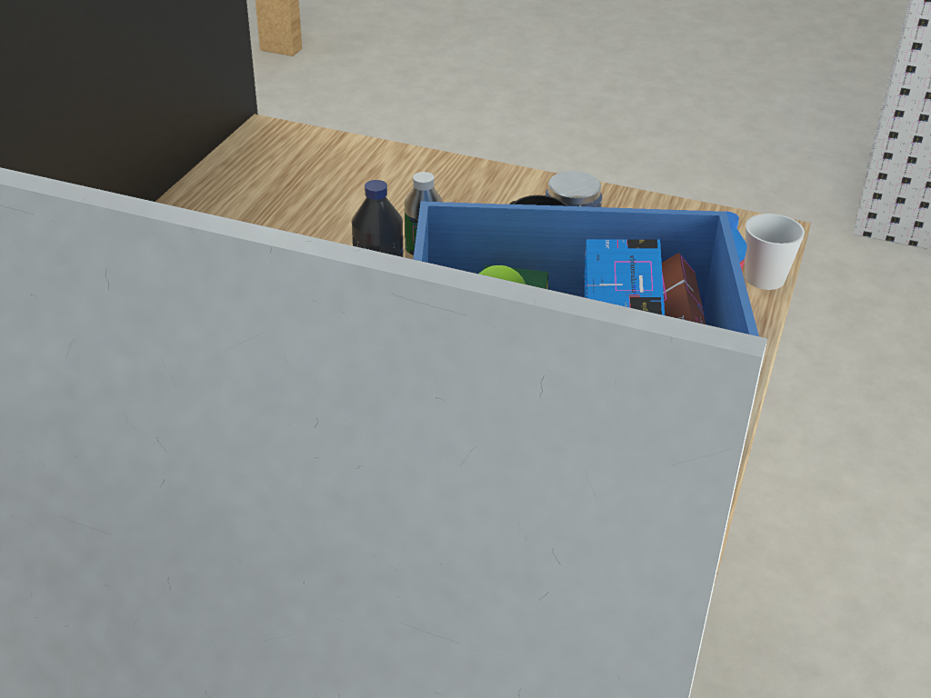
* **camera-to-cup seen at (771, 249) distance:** 1.7 metres
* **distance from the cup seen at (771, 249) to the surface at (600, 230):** 0.3 metres
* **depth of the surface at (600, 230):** 1.6 metres
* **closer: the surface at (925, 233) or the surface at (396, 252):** the surface at (396, 252)
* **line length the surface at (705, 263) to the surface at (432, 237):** 0.4 metres
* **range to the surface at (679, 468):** 0.8 metres
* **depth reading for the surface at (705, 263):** 1.6 metres
